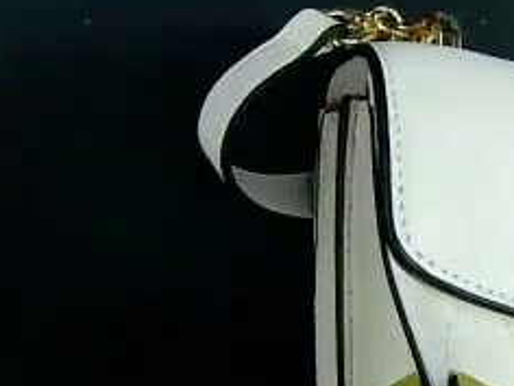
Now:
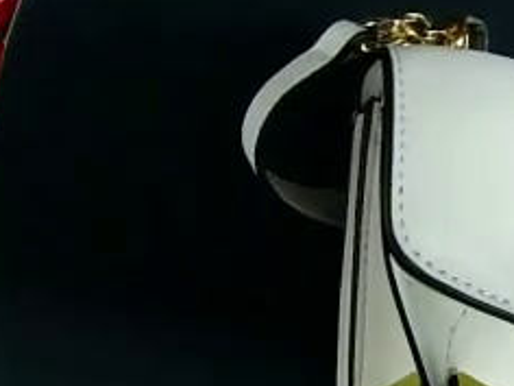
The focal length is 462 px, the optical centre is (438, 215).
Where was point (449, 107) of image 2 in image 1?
moved
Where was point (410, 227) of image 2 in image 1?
moved
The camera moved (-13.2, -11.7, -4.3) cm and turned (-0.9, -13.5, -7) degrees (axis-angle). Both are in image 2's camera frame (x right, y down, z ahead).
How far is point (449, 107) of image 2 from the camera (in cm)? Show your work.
In image 1: it moved, so can't triangulate
Depth by eye ≈ 11.0 cm
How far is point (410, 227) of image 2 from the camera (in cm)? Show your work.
In image 1: it moved, so can't triangulate
Depth by eye ≈ 10.4 cm
